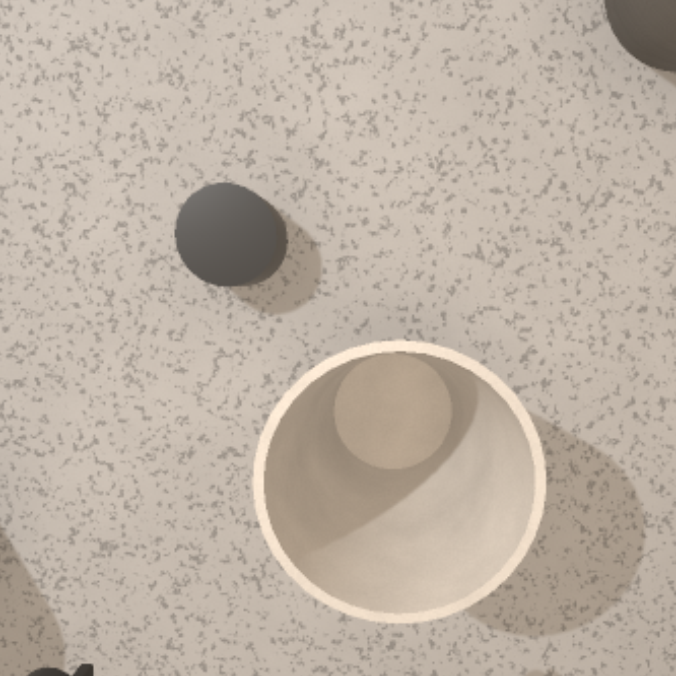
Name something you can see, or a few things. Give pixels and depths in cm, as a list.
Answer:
- cup (398,482): 27.5 cm
- cap (230,236): 25.9 cm

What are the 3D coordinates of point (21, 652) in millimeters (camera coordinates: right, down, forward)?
(-147, 148, 313)

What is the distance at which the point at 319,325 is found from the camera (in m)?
0.29

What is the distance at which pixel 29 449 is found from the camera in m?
0.30

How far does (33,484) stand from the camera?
30.5 cm

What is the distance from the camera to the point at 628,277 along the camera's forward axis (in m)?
0.28

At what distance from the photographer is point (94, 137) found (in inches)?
11.41

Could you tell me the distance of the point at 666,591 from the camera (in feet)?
0.95

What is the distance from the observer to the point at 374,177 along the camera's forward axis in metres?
0.28

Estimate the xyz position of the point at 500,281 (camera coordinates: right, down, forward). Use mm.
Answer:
(69, -24, 284)

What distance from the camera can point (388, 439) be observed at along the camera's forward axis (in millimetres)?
288
